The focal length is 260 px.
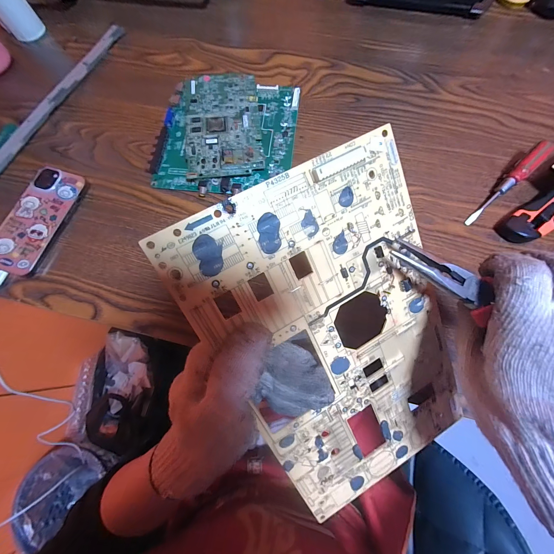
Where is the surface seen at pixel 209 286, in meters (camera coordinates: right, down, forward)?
(-0.040, 0.005, 0.154)

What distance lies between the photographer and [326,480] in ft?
0.72

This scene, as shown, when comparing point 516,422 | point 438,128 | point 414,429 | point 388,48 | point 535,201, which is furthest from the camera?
point 388,48

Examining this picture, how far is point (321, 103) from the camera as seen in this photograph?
0.38m

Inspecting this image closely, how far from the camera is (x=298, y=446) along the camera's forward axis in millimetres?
201

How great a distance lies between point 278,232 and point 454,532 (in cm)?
59.1

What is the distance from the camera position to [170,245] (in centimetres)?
14.2

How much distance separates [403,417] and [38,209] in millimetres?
475

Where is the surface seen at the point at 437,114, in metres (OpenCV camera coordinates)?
(0.229, -0.232, 0.372)

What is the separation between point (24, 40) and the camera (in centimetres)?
41.4

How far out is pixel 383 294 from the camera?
193 mm

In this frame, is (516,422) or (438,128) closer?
(516,422)

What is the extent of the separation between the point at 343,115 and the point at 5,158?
18.58 inches

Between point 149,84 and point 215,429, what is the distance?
487 mm

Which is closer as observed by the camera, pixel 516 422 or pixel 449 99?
pixel 516 422

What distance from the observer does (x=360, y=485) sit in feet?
0.77

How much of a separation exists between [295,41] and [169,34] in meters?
0.23

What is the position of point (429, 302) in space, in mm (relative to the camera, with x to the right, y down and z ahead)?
(122, 21, 208)

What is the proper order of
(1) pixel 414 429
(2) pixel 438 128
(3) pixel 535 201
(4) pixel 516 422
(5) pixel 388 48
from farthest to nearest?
(5) pixel 388 48 → (2) pixel 438 128 → (3) pixel 535 201 → (1) pixel 414 429 → (4) pixel 516 422

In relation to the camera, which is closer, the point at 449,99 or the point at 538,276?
the point at 538,276

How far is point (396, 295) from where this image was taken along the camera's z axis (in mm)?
196

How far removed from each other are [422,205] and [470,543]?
519 millimetres

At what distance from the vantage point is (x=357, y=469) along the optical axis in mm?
228
